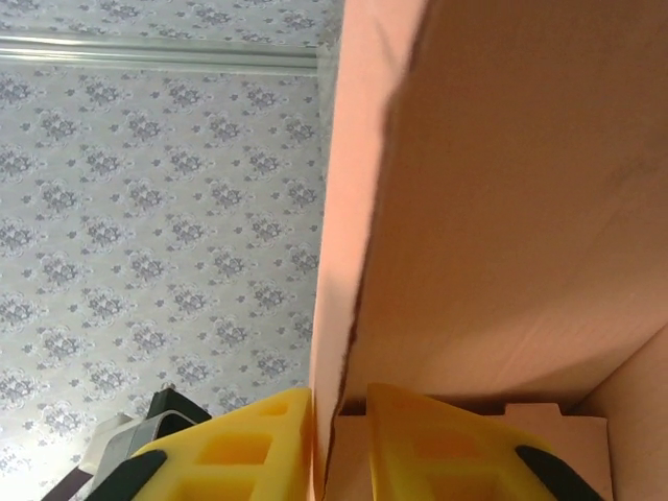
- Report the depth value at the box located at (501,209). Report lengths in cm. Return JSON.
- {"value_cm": 8.1}
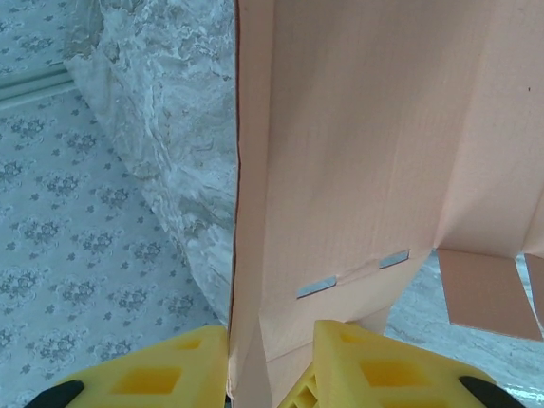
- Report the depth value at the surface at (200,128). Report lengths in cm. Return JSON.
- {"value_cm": 40.1}
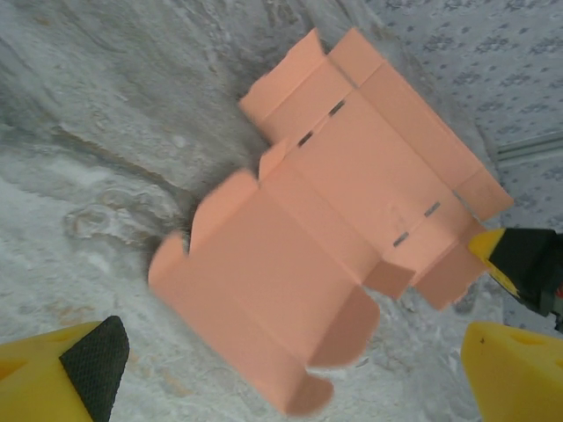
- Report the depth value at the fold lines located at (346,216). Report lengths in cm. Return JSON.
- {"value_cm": 36.1}
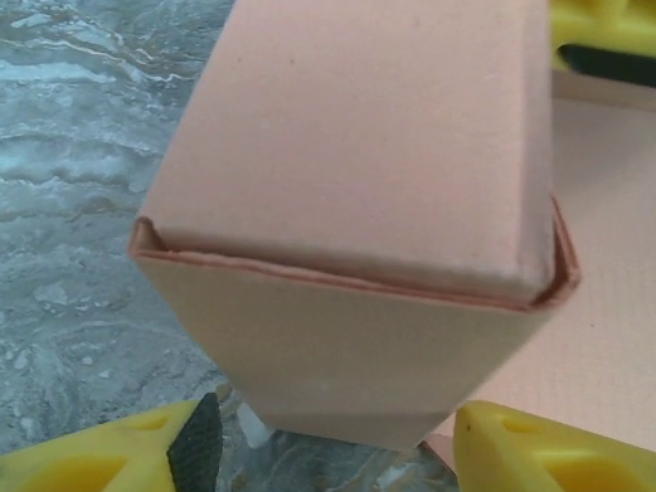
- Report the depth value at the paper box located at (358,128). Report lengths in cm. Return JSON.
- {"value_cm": 4.8}
